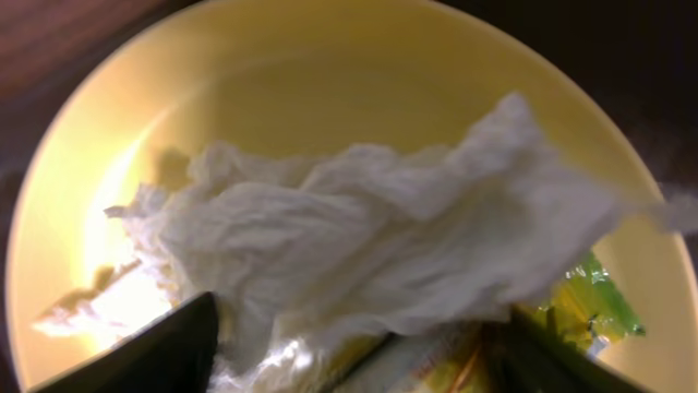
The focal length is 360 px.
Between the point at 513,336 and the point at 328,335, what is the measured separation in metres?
0.041

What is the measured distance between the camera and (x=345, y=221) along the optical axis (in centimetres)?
8.6

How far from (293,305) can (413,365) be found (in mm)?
32

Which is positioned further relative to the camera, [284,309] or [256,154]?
[256,154]

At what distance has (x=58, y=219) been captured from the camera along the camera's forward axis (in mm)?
111

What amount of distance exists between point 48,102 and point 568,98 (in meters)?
0.166

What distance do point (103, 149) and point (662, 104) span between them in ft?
0.519

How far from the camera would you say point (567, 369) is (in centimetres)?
5.0

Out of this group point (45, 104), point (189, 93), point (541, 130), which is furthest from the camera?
point (45, 104)

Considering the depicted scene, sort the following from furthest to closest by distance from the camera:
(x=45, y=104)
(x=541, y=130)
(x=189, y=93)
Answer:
(x=45, y=104) > (x=189, y=93) > (x=541, y=130)

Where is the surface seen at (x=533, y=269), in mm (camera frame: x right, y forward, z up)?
(41, 77, -16)

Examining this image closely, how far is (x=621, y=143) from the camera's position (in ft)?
0.246

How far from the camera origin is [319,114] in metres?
0.104

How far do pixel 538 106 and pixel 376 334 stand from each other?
0.065 metres

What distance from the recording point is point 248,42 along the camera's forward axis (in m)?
0.098

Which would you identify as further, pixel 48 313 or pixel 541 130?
pixel 48 313

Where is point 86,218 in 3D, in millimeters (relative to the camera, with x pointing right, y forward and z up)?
(-83, 112, -8)

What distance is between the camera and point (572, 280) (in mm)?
84

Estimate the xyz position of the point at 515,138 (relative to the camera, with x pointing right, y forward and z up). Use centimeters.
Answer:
(3.9, 8.0, 1.3)

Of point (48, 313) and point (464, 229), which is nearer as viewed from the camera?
point (464, 229)

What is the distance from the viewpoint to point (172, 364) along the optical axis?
0.223ft

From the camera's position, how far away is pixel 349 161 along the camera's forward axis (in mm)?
93

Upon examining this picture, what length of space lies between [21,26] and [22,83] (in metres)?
0.020
